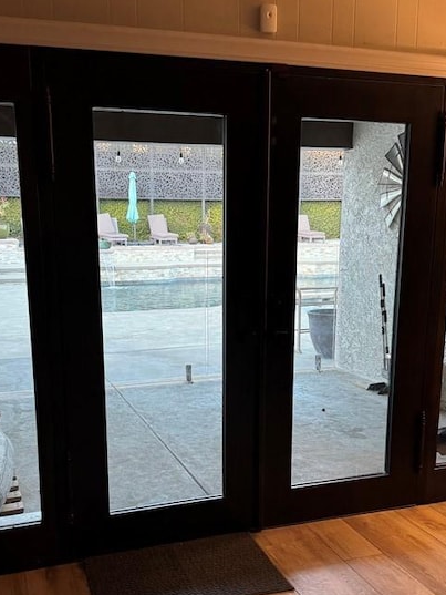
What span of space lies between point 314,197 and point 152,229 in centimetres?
78

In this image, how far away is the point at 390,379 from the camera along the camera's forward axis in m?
3.10

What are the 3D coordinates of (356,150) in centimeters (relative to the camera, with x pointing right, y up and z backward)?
(61, 66, -292)

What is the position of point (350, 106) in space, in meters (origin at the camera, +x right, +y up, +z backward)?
(0.56, 0.83, -2.84)

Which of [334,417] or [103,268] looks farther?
[334,417]

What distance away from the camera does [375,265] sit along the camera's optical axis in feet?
10.2

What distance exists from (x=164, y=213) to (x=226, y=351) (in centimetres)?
67

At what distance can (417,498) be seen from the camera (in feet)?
10.4

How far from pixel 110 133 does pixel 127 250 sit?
0.47m

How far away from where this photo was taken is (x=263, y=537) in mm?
2818

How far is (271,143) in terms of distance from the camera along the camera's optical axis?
2.74 metres

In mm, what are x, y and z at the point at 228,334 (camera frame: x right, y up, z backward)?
(25, -168, -2786)

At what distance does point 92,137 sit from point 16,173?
1.08 ft

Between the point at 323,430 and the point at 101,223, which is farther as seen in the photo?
the point at 323,430

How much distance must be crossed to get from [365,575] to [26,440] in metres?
1.55

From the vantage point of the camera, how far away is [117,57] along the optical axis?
8.21ft

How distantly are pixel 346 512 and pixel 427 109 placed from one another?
1974mm

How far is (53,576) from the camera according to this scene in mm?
2476

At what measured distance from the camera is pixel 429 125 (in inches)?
117

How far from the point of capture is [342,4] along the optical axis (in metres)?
2.82

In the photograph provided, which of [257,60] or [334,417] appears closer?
[257,60]
